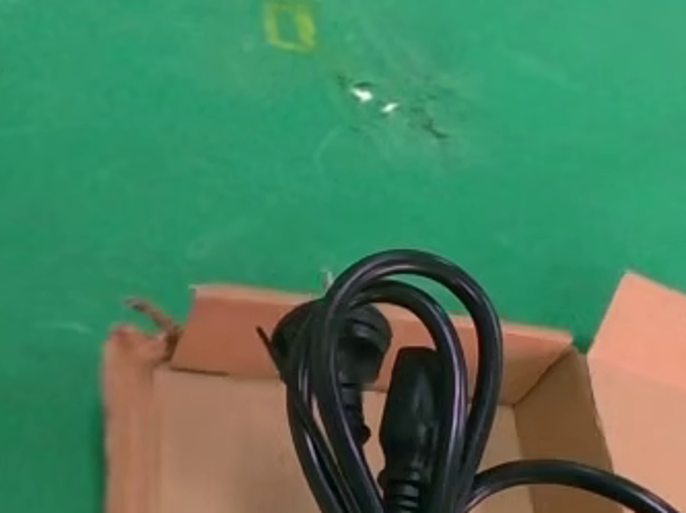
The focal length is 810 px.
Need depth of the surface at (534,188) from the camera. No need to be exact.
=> 49 cm.
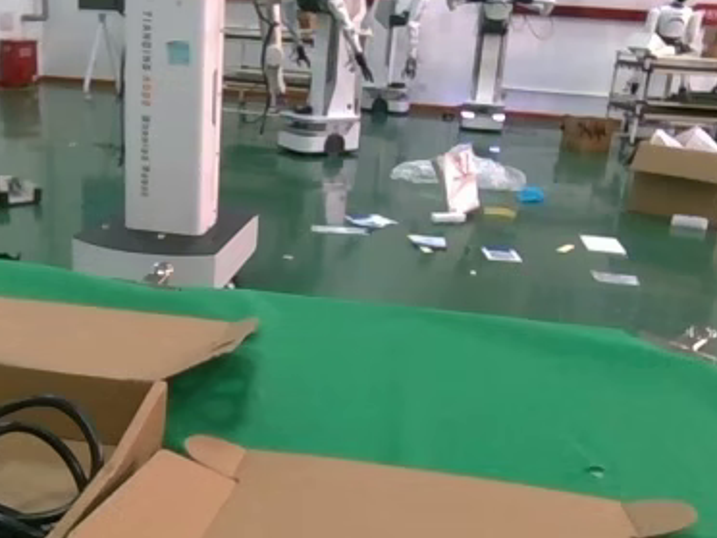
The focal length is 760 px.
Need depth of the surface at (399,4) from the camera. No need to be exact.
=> 636 cm.
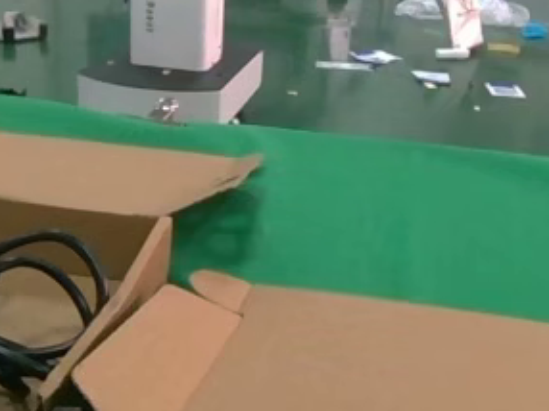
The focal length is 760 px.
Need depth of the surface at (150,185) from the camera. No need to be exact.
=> 59 cm.
